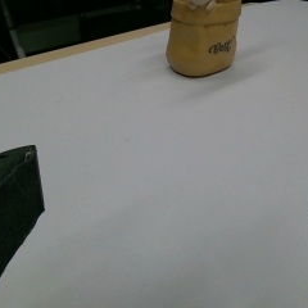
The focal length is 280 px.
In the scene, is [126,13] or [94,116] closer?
[94,116]

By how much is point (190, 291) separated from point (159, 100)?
0.198 m

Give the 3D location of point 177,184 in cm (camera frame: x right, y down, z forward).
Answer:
(1.7, 2.2, 20.1)

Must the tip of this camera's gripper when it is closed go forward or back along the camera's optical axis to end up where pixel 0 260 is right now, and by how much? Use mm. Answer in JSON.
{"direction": "back", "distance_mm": 42}

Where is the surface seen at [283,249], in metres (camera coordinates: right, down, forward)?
(0.074, 0.055, 0.158)

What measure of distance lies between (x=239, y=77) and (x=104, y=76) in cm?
16.4

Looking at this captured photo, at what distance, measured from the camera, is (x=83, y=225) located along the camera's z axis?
0.178m

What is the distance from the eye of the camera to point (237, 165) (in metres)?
0.214

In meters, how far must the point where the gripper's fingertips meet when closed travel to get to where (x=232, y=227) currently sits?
0.078

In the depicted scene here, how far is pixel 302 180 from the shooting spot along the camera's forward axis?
0.651 feet

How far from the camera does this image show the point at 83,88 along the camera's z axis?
1.075 ft

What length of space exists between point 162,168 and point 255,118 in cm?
11.0

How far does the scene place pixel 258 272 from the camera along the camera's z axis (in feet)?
0.486

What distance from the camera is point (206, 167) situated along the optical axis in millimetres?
213

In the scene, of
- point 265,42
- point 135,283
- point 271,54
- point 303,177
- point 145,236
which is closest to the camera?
point 135,283

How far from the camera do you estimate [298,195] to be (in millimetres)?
188

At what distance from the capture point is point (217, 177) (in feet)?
0.669

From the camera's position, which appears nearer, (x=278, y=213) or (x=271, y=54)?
(x=278, y=213)

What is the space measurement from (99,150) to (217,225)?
0.116 metres

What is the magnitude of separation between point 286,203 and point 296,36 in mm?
350

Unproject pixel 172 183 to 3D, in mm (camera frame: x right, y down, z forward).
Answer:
(14, 21, 202)

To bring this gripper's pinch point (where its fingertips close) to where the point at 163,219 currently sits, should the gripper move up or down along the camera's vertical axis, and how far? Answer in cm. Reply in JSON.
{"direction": "down", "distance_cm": 3.5}

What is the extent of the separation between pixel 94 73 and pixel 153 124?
0.143 m

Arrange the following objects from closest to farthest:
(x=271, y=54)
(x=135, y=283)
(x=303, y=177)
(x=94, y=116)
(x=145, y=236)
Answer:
(x=135, y=283) → (x=145, y=236) → (x=303, y=177) → (x=94, y=116) → (x=271, y=54)

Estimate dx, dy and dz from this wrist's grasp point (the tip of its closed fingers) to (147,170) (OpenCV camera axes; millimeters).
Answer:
(-17, 5, 101)

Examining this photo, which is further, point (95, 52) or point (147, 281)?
point (95, 52)

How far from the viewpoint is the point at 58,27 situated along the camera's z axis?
5.118ft
